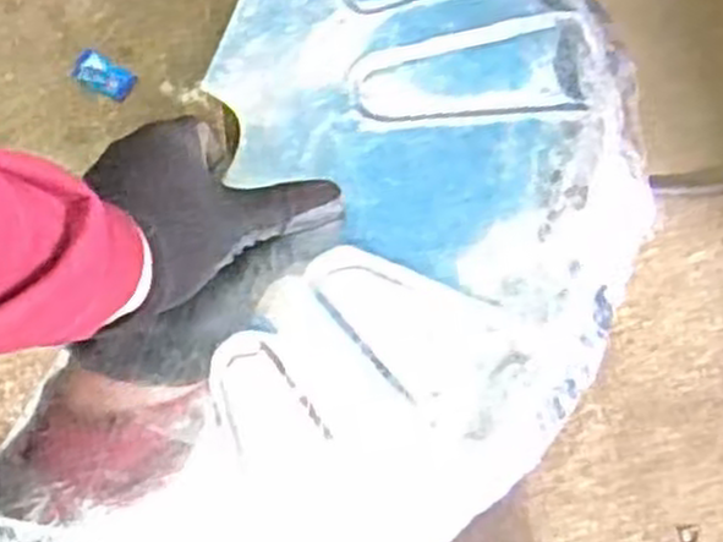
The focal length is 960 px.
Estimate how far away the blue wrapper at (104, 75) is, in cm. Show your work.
Edge pixels: (75, 61), (131, 92)
True size ≈ 4.8 cm
Apparent size = sqrt((131 - 75)^2 + (92 - 61)^2) = 64 px
Depth = focal length * true size / apparent size = 960 * 4.8 / 64 = 72.0 cm
